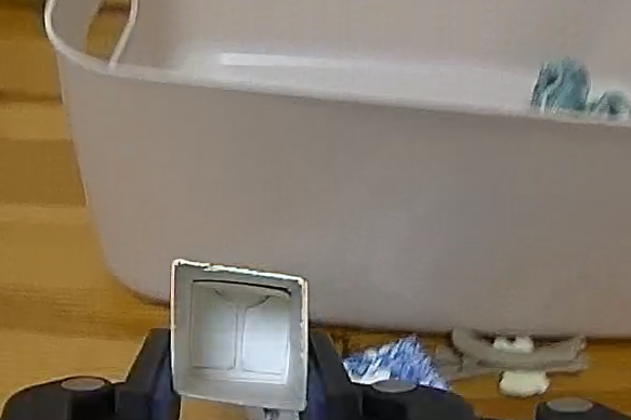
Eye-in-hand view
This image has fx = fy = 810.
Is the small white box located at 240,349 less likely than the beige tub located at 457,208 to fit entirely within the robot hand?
no
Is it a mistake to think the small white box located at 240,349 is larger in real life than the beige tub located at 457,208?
yes
